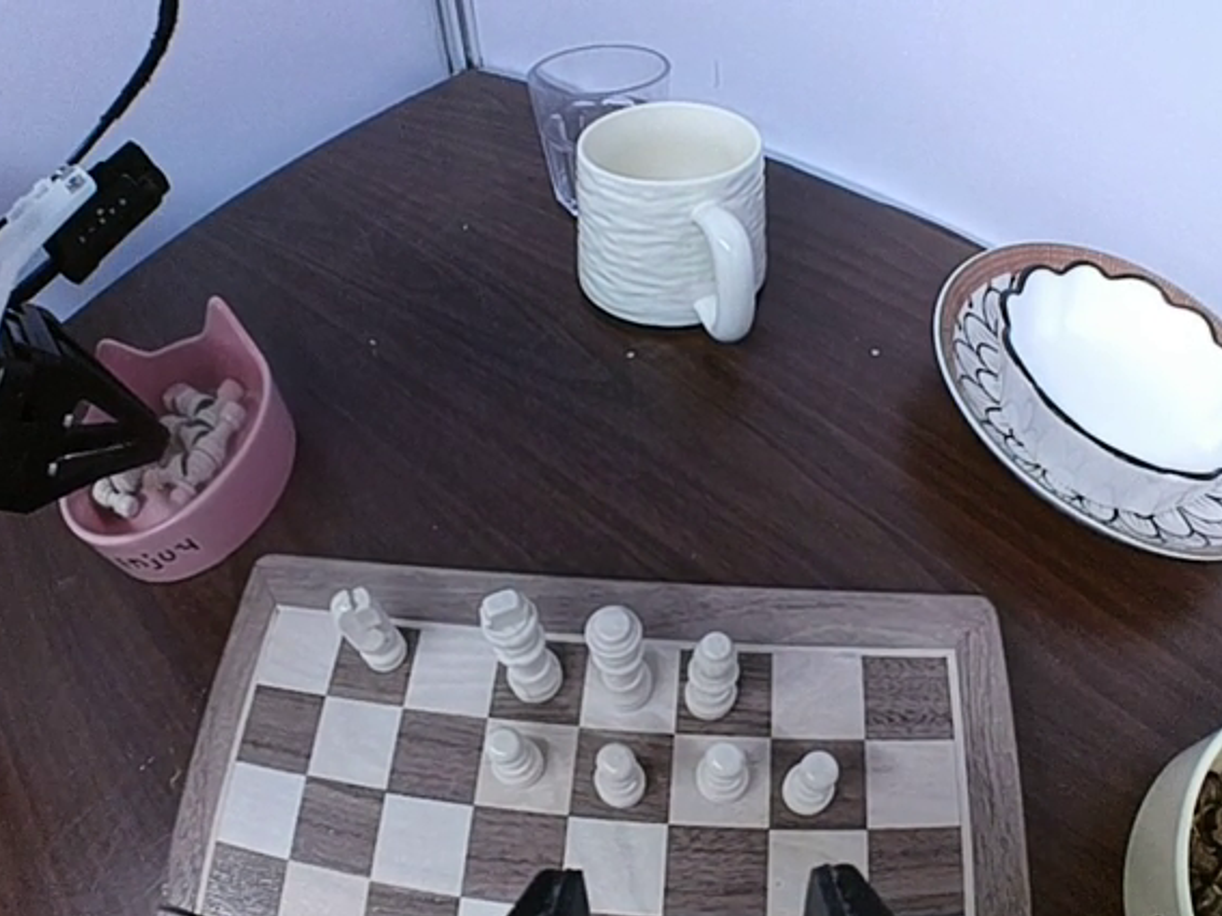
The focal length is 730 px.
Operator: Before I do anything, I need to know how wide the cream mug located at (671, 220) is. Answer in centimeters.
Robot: Roughly 9.0 cm
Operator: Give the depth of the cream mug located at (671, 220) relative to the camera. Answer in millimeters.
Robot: Roughly 313 mm
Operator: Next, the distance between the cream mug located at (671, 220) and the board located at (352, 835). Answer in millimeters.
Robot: Roughly 278 mm
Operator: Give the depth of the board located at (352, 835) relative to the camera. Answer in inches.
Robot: Roughly 8.0 in
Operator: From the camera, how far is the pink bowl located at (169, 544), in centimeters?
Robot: Roughly 26.0 cm
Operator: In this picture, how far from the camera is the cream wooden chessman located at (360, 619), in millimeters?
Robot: Roughly 213 mm
